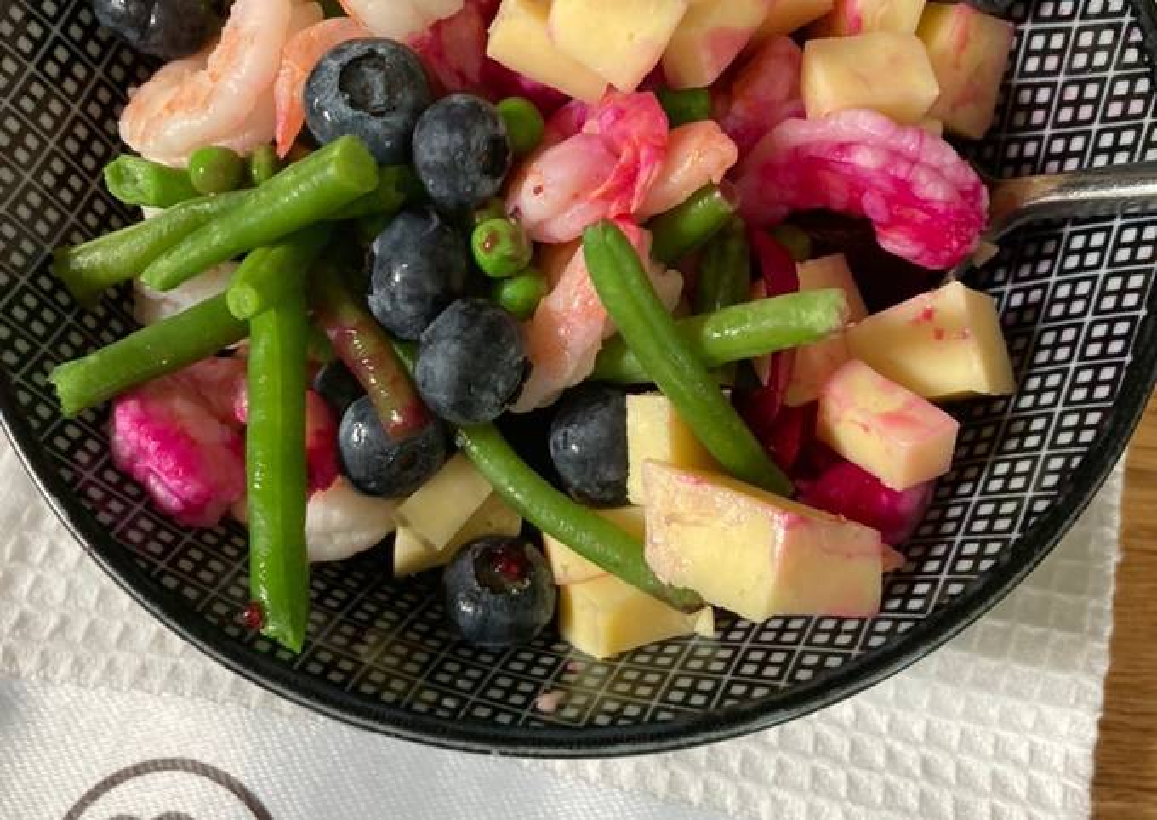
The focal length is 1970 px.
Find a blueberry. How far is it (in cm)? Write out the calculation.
Pixel: (416, 273)
Edges: (397, 335), (434, 213)
Size in the image = sqrt((434 - 397)^2 + (335 - 213)^2) = 127 px
True size ≈ 1.7 cm
Distance = focal length * true size / size in the image = 1970 * 1.7 / 127 = 26.4 cm
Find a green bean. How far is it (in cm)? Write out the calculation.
Pixel: (279, 466)
Edges: (283, 276), (286, 647)
Size in the image = sqrt((286 - 283)^2 + (647 - 276)^2) = 371 px
True size ≈ 5.0 cm
Distance = focal length * true size / size in the image = 1970 * 5.0 / 371 = 26.5 cm
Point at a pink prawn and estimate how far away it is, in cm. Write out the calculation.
Pixel: (870, 182)
Edges: (751, 153), (987, 213)
Size in the image = sqrt((987 - 751)^2 + (213 - 153)^2) = 244 px
True size ≈ 3.4 cm
Distance = focal length * true size / size in the image = 1970 * 3.4 / 244 = 27.5 cm
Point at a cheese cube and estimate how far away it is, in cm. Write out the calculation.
Pixel: (758, 548)
Edges: (647, 512), (880, 589)
Size in the image = sqrt((880 - 647)^2 + (589 - 512)^2) = 245 px
True size ≈ 3.2 cm
Distance = focal length * true size / size in the image = 1970 * 3.2 / 245 = 25.7 cm
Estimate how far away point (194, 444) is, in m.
0.27
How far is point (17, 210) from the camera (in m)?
0.28
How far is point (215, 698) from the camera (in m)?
0.30
